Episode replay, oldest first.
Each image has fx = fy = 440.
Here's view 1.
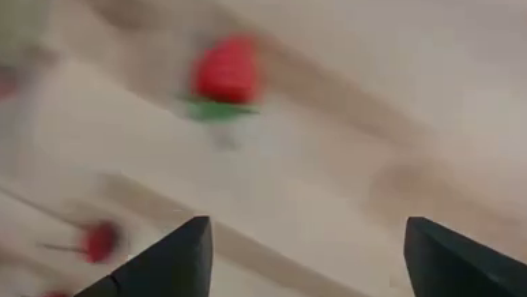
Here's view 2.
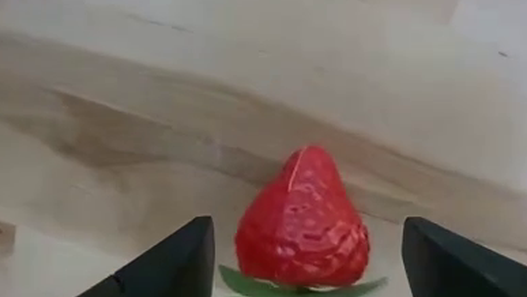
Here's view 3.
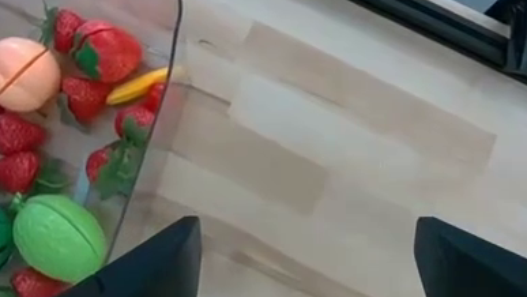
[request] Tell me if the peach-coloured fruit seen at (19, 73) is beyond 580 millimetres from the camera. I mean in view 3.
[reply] No.
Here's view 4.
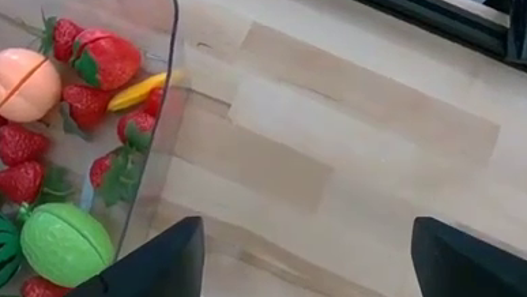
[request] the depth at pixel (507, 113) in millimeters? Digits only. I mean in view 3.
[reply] 362
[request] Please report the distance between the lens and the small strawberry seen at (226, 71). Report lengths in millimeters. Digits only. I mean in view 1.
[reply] 198
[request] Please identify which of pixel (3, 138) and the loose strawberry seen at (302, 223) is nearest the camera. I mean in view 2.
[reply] loose strawberry seen at (302, 223)
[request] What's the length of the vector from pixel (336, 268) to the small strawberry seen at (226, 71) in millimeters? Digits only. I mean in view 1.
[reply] 130
